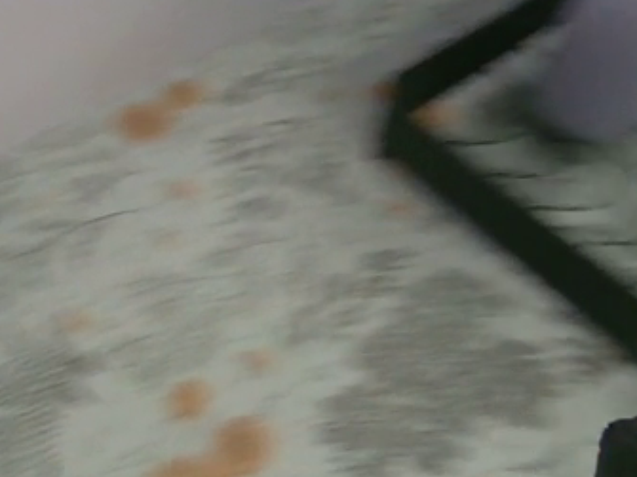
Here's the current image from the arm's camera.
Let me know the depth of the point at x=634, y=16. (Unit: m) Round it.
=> 0.50 m
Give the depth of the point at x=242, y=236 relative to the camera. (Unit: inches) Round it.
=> 20 in
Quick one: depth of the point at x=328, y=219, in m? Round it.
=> 0.54 m
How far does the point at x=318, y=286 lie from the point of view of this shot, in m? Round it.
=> 0.50 m
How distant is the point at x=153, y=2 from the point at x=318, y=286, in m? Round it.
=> 0.22 m
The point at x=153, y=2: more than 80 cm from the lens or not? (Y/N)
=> N
